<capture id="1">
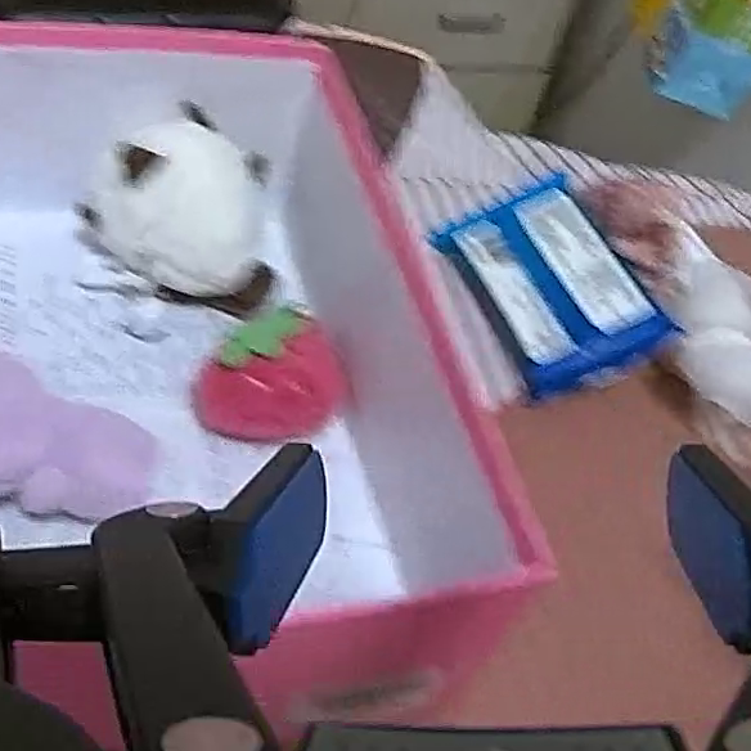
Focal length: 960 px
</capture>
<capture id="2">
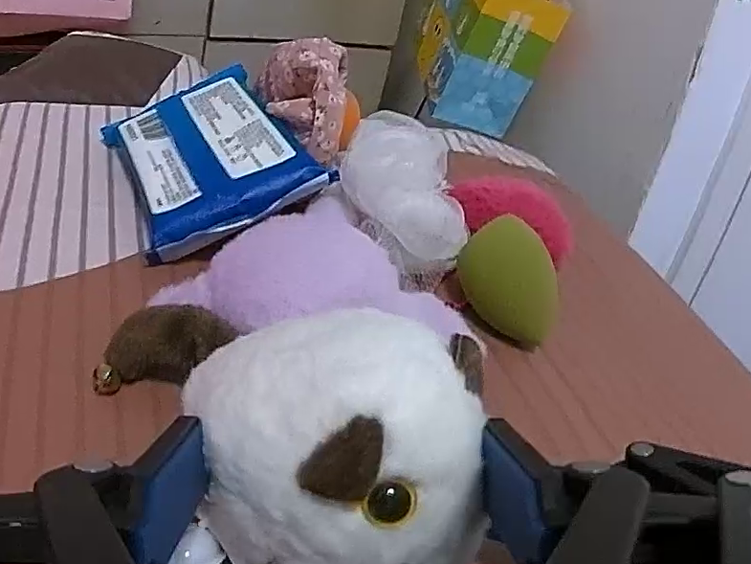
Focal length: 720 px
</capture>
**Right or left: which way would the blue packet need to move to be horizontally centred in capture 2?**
right

